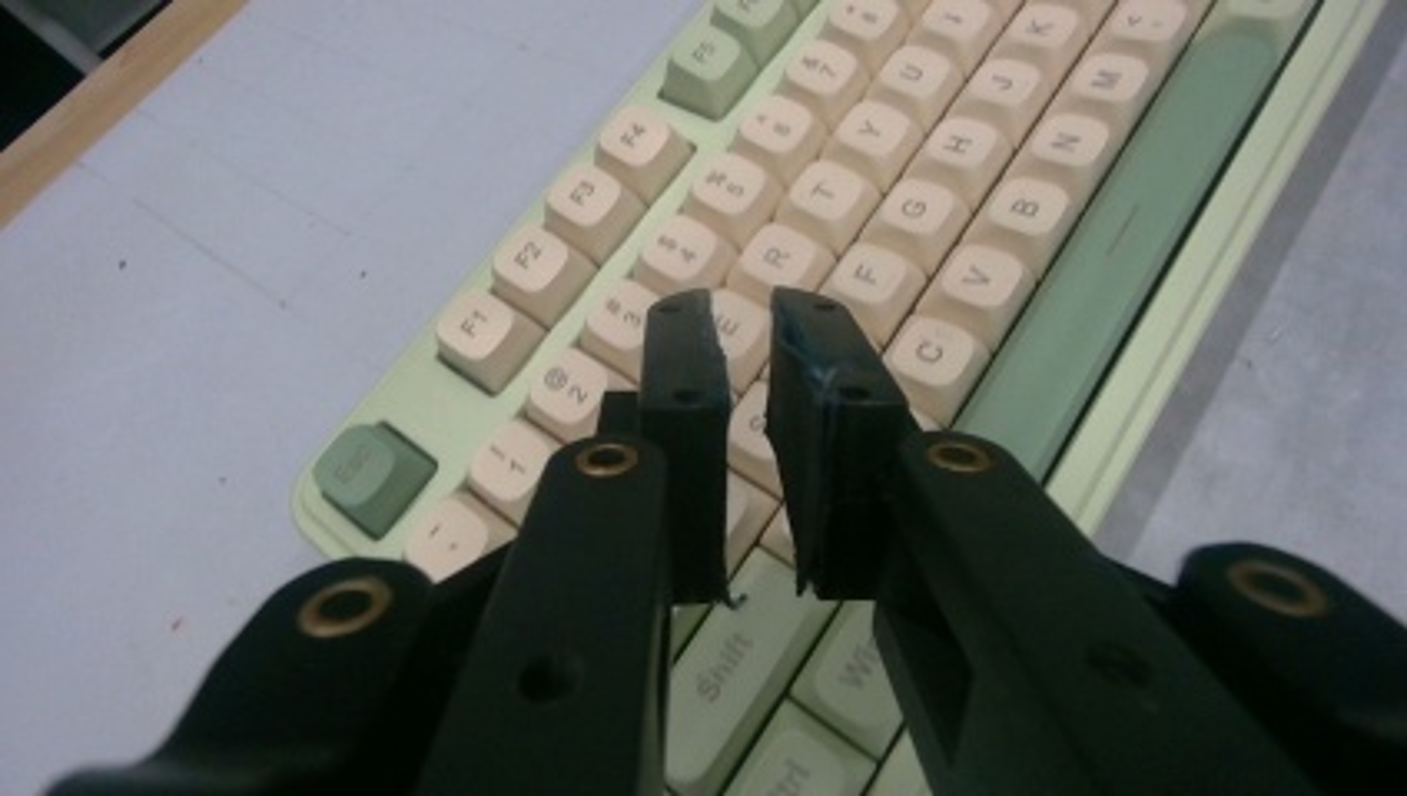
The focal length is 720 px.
distance between the long green space bar at (x=1146, y=213) and the green escape key at (x=373, y=479) = 6.3 inches
the green escape key - width = 0.8 inches
camera depth of the long green space bar = 5.4 inches
